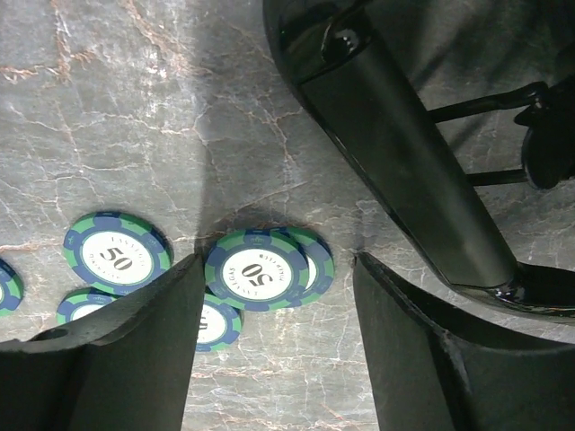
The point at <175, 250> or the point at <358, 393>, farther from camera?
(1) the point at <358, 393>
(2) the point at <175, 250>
1
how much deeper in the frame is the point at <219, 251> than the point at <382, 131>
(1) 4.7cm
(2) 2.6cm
1
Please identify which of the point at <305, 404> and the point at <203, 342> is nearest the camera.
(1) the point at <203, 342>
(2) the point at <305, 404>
1
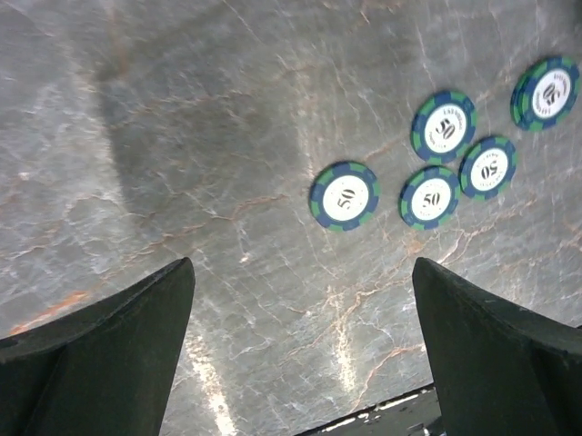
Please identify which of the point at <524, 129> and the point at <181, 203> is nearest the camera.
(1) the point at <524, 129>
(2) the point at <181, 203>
2
